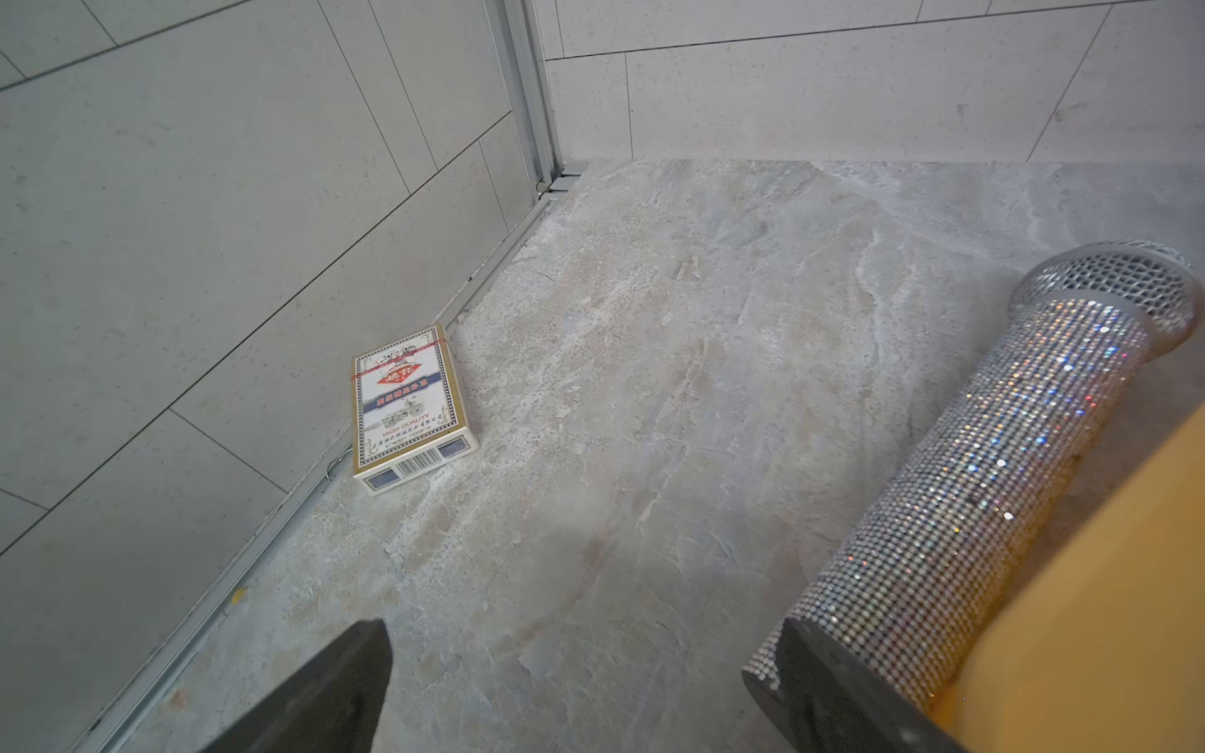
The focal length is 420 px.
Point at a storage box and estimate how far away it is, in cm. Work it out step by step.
Pixel: (412, 421)
Endpoints: (356, 430), (458, 387)
Size in the image = sqrt((458 - 356)^2 + (430 - 387)^2) = 111 px
Physical size ≈ 5.7 cm
Depth = focal length * physical size / size in the image = 420 * 5.7 / 111 = 21.6 cm
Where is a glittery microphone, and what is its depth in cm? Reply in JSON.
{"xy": [901, 597], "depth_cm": 11.9}
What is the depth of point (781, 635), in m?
0.09
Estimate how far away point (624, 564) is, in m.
0.17
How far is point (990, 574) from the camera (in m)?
0.12
